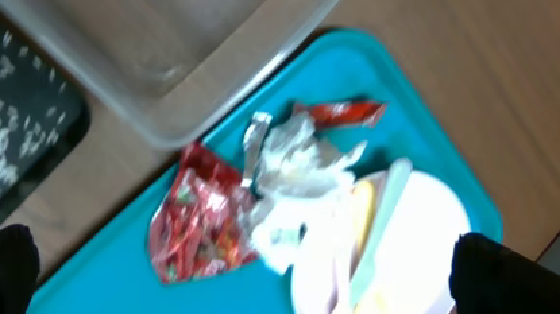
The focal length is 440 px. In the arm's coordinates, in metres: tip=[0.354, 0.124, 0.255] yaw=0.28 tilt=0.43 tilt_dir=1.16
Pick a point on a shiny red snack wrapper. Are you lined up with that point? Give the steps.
Shiny red snack wrapper: at (197, 247)
Spot straight below the gripper: (148, 96)
Error right in the image ~ 0.034 m
Error up in the image ~ -0.118 m
Image right, in the arm's axes = (cos(yaw), sin(yaw)) = (cos(0.28), sin(0.28)) = (0.961, 0.276)
Image up, in the arm's axes = (-sin(yaw), cos(yaw)) = (-0.276, 0.961)
Move = error right * image right + error up * image up = 0.034 * (0.961, 0.276) + (-0.118) * (-0.276, 0.961) = (0.065, -0.104) m
Goal = tip + move = (0.354, 0.124) + (0.065, -0.104) = (0.419, 0.020) m
Distance to move = sqrt(0.065**2 + (-0.104)**2) = 0.123 m
Lined up (within 0.02 m)? 0.123 >= 0.02, so no
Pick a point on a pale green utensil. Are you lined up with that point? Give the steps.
Pale green utensil: at (401, 167)
Spot straight below the gripper: (148, 96)
Error right in the image ~ 0.210 m
Error up in the image ~ -0.063 m
Image right, in the arm's axes = (cos(yaw), sin(yaw)) = (cos(0.28), sin(0.28)) = (0.961, 0.276)
Image up, in the arm's axes = (-sin(yaw), cos(yaw)) = (-0.276, 0.961)
Move = error right * image right + error up * image up = 0.210 * (0.961, 0.276) + (-0.063) * (-0.276, 0.961) = (0.219, -0.003) m
Goal = tip + move = (0.354, 0.124) + (0.219, -0.003) = (0.573, 0.121) m
Distance to move = sqrt(0.219**2 + (-0.003)**2) = 0.219 m
Lined up (within 0.02 m)? 0.219 >= 0.02, so no
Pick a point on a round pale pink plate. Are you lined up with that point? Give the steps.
Round pale pink plate: at (428, 223)
Spot straight below the gripper: (148, 96)
Error right in the image ~ 0.260 m
Error up in the image ~ -0.128 m
Image right, in the arm's axes = (cos(yaw), sin(yaw)) = (cos(0.28), sin(0.28)) = (0.961, 0.276)
Image up, in the arm's axes = (-sin(yaw), cos(yaw)) = (-0.276, 0.961)
Move = error right * image right + error up * image up = 0.260 * (0.961, 0.276) + (-0.128) * (-0.276, 0.961) = (0.285, -0.051) m
Goal = tip + move = (0.354, 0.124) + (0.285, -0.051) = (0.639, 0.073) m
Distance to move = sqrt(0.285**2 + (-0.051)**2) = 0.290 m
Lined up (within 0.02 m)? 0.290 >= 0.02, so no
